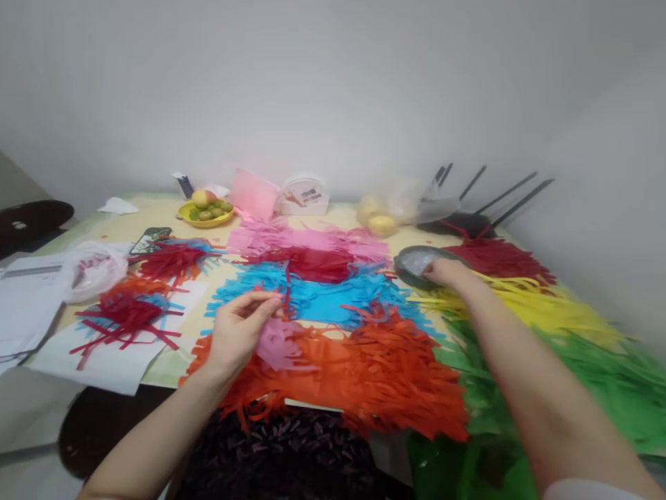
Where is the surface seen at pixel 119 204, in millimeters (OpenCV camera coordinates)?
(-793, -232, 668)

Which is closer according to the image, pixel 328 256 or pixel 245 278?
pixel 245 278

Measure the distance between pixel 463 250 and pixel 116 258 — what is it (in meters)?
0.933

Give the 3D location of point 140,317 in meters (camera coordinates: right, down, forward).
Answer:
(-0.367, 0.176, 0.349)

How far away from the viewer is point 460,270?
1.596 ft

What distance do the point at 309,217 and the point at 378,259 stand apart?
309mm

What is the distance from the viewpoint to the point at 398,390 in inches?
15.02

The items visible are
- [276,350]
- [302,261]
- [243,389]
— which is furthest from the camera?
[302,261]

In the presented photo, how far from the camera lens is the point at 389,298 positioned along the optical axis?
0.524 metres

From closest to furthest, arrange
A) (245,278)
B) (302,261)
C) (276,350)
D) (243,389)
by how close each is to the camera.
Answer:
(276,350), (243,389), (245,278), (302,261)

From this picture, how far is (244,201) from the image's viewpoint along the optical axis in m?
0.728

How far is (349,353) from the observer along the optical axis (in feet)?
1.376

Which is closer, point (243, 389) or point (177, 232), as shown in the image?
point (243, 389)

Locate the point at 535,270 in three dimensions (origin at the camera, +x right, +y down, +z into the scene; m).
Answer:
(0.519, 0.072, 0.739)

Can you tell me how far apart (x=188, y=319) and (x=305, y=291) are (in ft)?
0.875

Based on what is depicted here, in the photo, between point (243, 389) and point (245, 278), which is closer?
point (243, 389)

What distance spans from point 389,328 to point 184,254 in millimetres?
518

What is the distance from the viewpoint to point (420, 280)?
582 mm

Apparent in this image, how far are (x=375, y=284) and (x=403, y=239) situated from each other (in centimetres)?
35.1

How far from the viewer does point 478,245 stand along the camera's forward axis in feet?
2.615

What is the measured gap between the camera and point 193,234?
0.636 metres

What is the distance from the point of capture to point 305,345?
0.421 m

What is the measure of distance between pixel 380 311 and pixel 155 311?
0.458 meters
